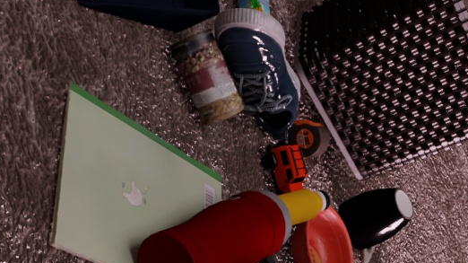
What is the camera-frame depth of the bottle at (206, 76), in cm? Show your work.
Opposite edges: (188, 36), (224, 120)
Actual size across the line of sight ≈ 11.2 cm
Apparent size = √((224 - 188)² + (120 - 36)²) = 91 px
Focal length ≈ 820 px
Distance from the camera = focal length × actual size / apparent size = 820 × 11.2 / 91 = 100.9 cm
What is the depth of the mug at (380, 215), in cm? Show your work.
Opposite edges: (347, 228), (411, 201)
Actual size across the line of sight ≈ 11.1 cm
Apparent size = √((411 - 347)² + (228 - 201)²) = 69 px
Distance from the camera = focal length × actual size / apparent size = 820 × 11.1 / 69 = 131.9 cm
